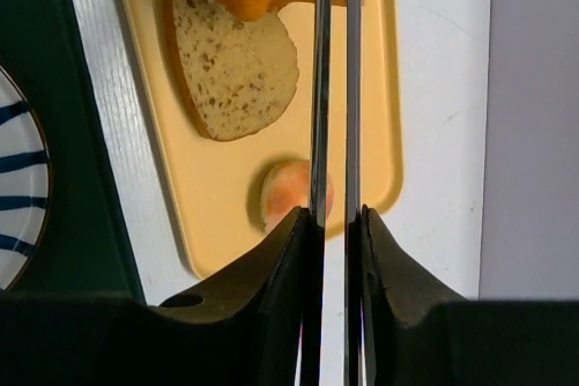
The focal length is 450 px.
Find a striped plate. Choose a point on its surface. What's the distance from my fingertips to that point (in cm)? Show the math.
Where the fingertips would meet: at (334, 216), depth ≈ 14.9 cm
Striped plate: at (7, 171), depth ≈ 24.5 cm
Forward = object depth - fingertip depth = 24.5 - 14.9 = 9.6 cm
Right of the fingertips ≈ -18.3 cm
Down from the fingertips ≈ -1.4 cm
Total distance = √(forward² + right² + down²) = √(9.6² + (-18.3)² + (-1.4)²) = 20.7 cm
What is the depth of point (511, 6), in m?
0.491
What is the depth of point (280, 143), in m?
0.367
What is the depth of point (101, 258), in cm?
28.0
